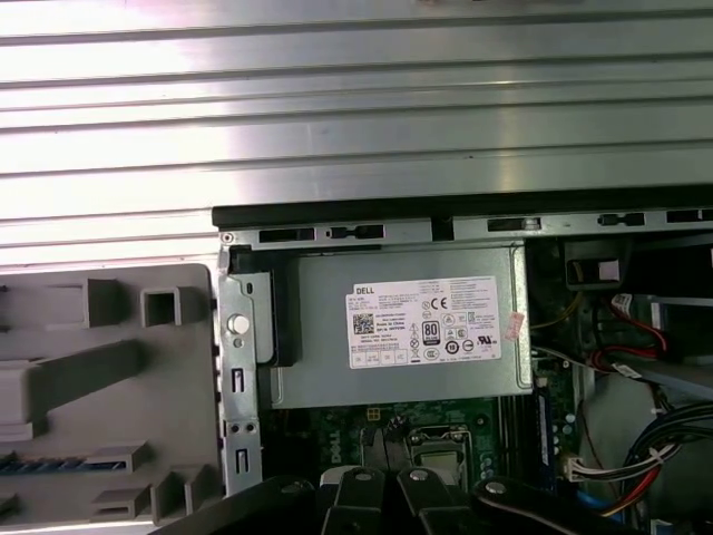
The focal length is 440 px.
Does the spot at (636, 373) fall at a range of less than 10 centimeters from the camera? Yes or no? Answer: No.
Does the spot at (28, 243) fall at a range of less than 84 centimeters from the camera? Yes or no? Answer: Yes.
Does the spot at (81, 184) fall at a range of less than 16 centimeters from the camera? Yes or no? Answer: No.
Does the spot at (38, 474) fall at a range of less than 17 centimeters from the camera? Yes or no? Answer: No.
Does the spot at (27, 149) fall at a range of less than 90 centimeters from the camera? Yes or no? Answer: Yes.
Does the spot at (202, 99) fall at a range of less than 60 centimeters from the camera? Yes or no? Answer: Yes.
